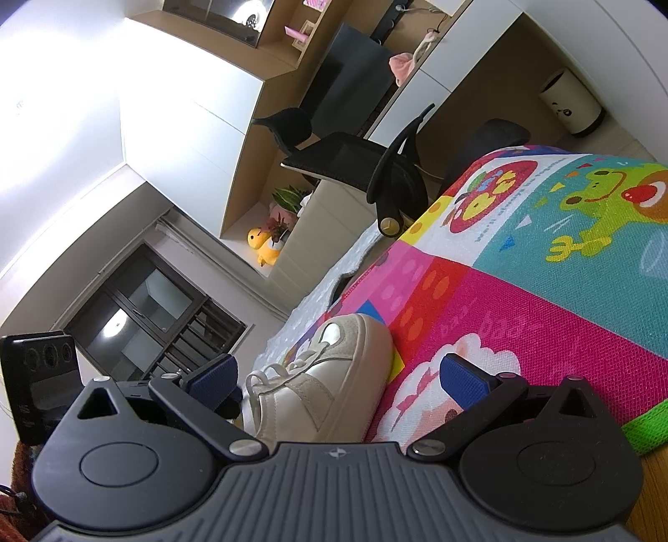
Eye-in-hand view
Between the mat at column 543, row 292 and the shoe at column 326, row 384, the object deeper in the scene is the shoe.
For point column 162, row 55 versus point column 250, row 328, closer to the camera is point column 162, row 55.
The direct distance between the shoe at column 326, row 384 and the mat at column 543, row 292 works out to 0.16 m.
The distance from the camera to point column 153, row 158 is 2.06 m.
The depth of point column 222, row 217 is 2.22 m.
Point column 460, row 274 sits 0.24 m from the camera.
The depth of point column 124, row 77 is 1.48 m.
